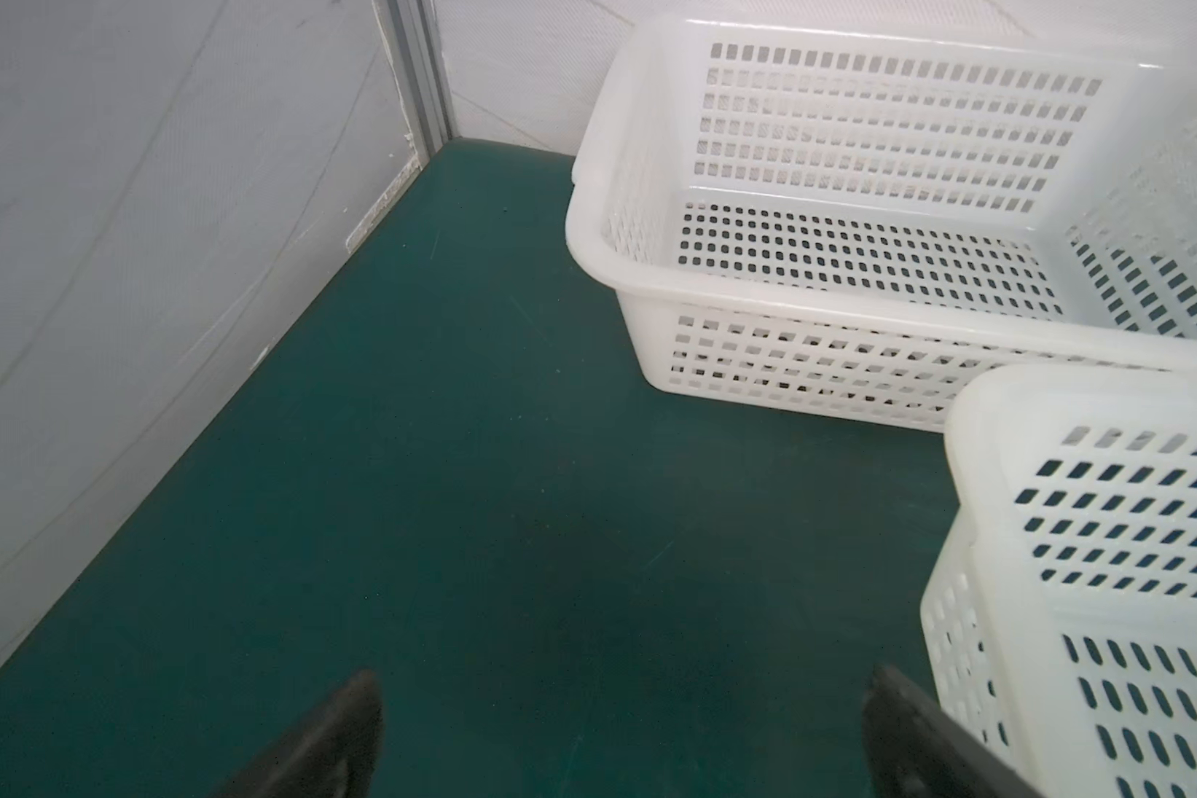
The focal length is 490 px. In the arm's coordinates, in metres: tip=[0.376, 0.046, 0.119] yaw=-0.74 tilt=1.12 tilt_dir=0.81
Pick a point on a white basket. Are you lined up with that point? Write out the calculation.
White basket: pixel (814, 180)
Going straight down, the gripper lands at: (610, 758)
Error right in the picture ≈ 0.149 m
Error up in the picture ≈ 0.338 m
Picture right, in the arm's axes = (cos(yaw), sin(yaw)) = (cos(-0.74), sin(-0.74)) = (0.738, -0.674)
Picture up, in the arm's axes = (-sin(yaw), cos(yaw)) = (0.674, 0.738)
Move = error right · picture right + error up · picture up = 0.149 · (0.738, -0.674) + 0.338 · (0.674, 0.738) = (0.338, 0.149) m
Goal = tip + move = (0.376, 0.046) + (0.338, 0.149) = (0.714, 0.195) m
Length of the move = √(0.338² + 0.149²) = 0.369 m
Lined up (within 0.02 m)? 0.369 ≥ 0.02, so no
